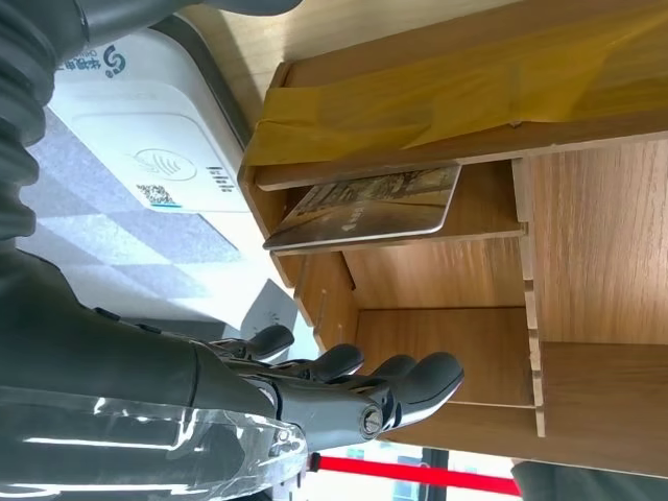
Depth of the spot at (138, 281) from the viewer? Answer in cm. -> 283.8
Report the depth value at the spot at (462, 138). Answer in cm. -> 14.1
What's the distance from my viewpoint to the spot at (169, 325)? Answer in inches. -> 137.1
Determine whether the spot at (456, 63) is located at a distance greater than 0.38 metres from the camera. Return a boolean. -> false
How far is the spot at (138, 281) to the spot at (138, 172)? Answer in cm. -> 283.5
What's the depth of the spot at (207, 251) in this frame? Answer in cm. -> 224.5
